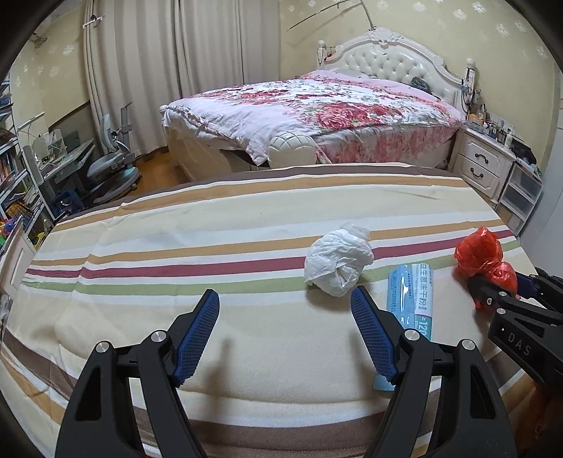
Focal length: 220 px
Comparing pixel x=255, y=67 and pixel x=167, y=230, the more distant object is pixel x=255, y=67.
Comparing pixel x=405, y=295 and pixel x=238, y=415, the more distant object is pixel x=405, y=295.
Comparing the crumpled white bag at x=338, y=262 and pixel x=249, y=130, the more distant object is pixel x=249, y=130.
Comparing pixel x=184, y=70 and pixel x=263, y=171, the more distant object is pixel x=184, y=70.
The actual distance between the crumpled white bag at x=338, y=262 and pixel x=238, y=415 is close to 0.112 m.
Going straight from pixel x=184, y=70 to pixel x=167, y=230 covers 2.560 m.
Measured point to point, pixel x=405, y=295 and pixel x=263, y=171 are 0.220 m apart.
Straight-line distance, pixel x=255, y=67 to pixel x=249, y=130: 2.655 m.
